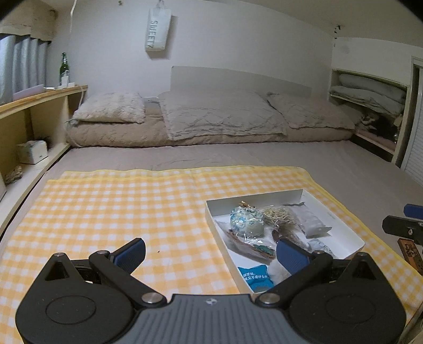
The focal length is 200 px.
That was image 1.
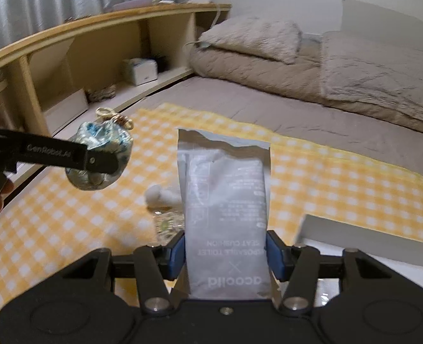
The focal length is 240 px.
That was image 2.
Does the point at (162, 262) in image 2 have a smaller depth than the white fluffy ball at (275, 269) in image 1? Yes
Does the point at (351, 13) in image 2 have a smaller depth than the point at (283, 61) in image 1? Yes
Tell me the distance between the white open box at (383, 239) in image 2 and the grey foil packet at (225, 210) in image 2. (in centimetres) 28.7 centimeters
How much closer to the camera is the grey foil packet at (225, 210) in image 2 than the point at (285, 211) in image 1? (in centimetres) 35.4 centimeters
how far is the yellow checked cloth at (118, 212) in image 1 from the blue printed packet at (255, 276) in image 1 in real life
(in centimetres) 37.2 centimeters
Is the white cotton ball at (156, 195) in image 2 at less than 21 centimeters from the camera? No
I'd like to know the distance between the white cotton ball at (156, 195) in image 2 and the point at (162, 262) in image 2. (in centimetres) 28.7 centimeters
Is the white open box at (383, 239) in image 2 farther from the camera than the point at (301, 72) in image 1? No
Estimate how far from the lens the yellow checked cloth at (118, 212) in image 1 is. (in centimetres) 47.5 centimeters
